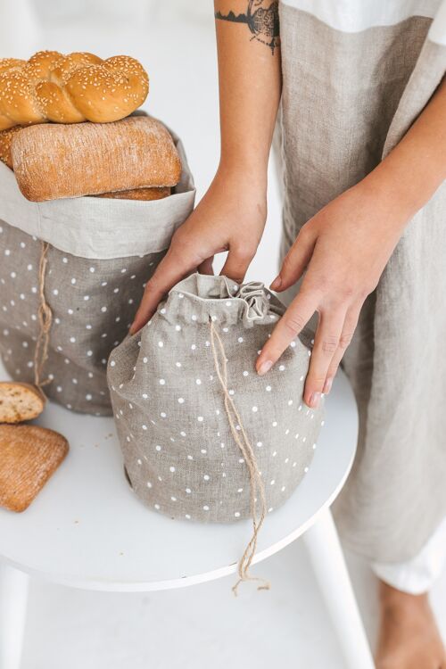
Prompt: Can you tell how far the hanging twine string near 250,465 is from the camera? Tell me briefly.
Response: The camera is 86.6 cm from the hanging twine string near 250,465.

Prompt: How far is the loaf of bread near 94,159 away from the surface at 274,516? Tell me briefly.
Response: Roughly 36.4 cm.

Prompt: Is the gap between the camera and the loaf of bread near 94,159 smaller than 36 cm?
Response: no

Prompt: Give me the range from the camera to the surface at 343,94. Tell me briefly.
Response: 89.1 cm from the camera.

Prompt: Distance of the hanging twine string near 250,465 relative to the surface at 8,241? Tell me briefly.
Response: Around 30.8 cm.

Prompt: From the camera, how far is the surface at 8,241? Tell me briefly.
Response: It's 93.8 cm away.

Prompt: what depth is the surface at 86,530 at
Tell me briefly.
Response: That's 91.9 cm.

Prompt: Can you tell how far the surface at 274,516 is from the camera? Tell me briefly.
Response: About 93.3 cm.

